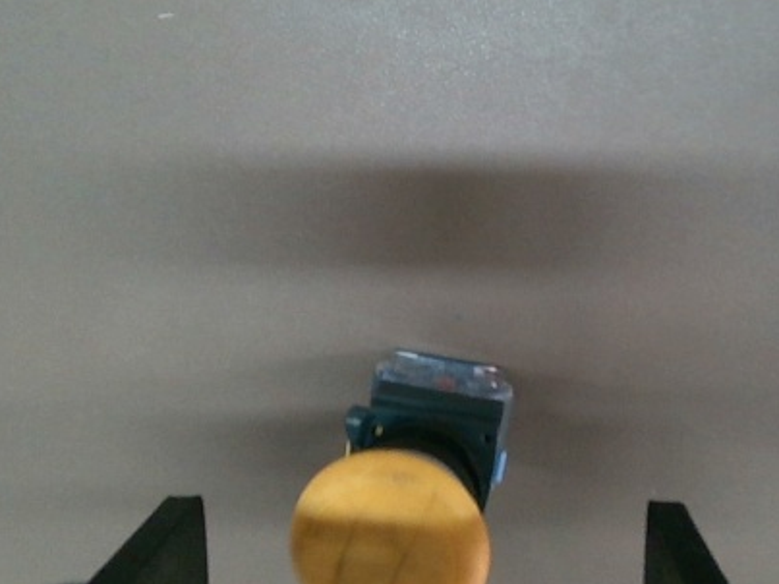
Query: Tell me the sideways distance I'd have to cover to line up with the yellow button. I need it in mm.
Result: left by 6 mm
